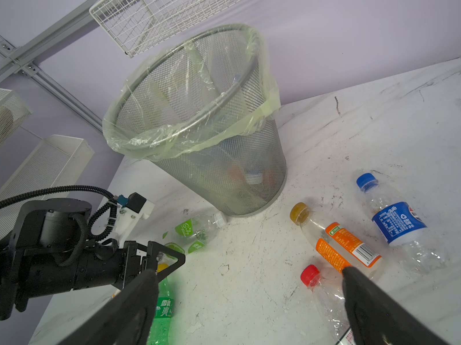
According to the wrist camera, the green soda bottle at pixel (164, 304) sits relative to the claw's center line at 304 millimeters down.
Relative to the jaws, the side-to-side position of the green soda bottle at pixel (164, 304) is 156 millimeters left.
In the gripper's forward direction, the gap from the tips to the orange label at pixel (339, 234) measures 166 millimeters.
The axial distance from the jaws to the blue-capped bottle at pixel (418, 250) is 123 millimeters.
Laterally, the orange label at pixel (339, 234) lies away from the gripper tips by 149 millimeters right.
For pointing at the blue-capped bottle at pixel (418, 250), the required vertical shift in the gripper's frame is down.
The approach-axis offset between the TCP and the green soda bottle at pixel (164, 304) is 162 millimeters.
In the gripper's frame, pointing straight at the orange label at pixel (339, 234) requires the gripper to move down.
